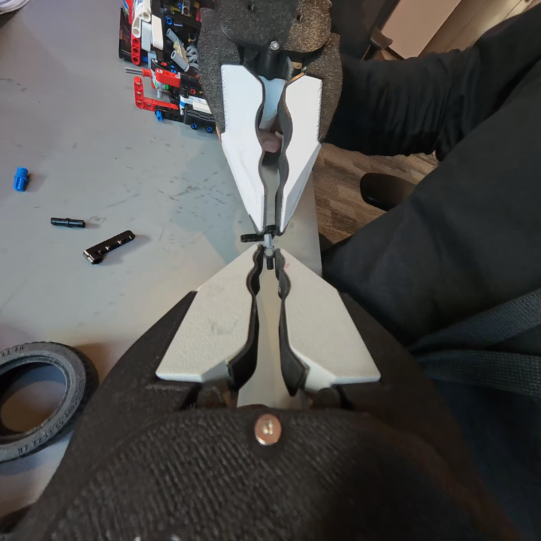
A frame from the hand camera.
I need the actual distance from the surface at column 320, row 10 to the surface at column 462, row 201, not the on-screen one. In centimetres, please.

15.4

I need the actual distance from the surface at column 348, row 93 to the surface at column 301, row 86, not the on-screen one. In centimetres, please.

14.9

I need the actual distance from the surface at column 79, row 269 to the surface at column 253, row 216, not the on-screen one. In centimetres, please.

11.1

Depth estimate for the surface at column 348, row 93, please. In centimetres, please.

25.2

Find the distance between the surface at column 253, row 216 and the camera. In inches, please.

5.8

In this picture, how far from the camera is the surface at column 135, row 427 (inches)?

2.1

